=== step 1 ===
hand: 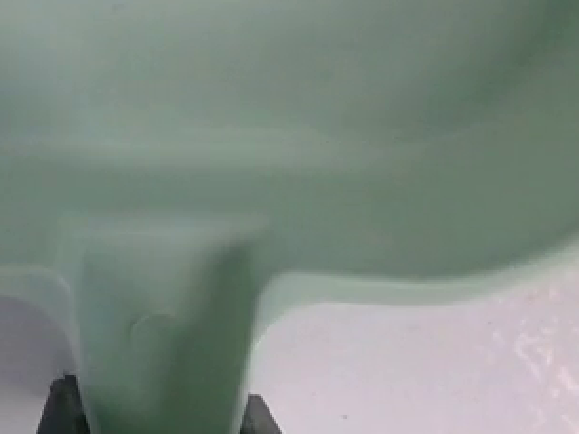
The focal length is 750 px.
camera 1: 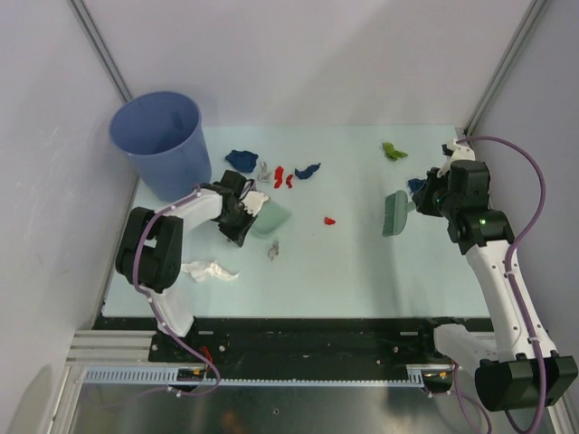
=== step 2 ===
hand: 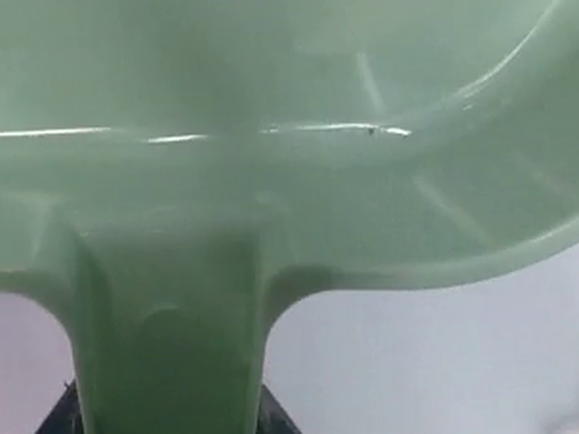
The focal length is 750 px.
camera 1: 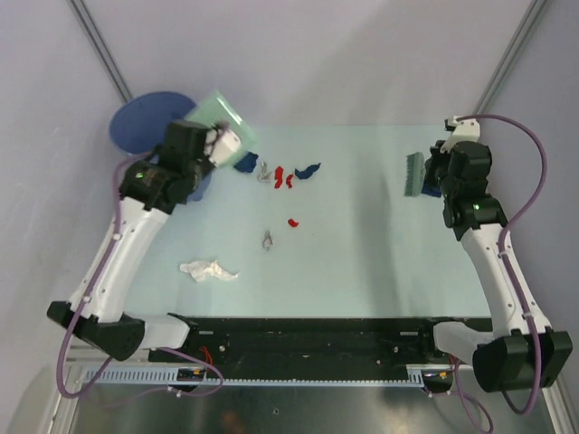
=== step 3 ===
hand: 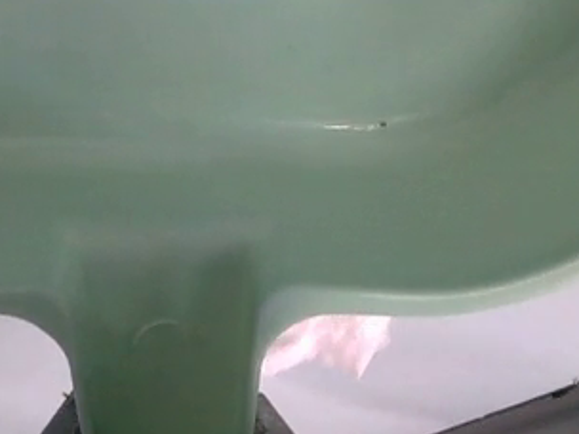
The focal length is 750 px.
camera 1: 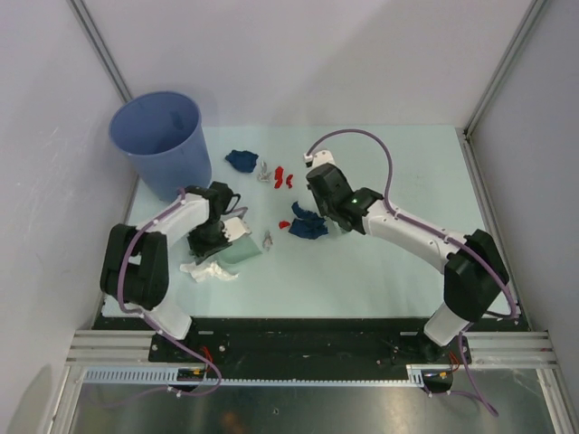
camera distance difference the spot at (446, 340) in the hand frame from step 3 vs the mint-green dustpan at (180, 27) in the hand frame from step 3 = 107 mm.
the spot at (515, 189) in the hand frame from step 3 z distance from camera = 106 mm.
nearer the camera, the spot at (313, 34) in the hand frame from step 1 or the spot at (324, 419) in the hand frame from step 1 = The spot at (313, 34) in the hand frame from step 1.
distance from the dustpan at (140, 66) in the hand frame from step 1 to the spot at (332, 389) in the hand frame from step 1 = 77 mm.
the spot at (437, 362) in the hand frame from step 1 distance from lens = 153 mm.
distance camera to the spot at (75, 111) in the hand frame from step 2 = 112 mm.
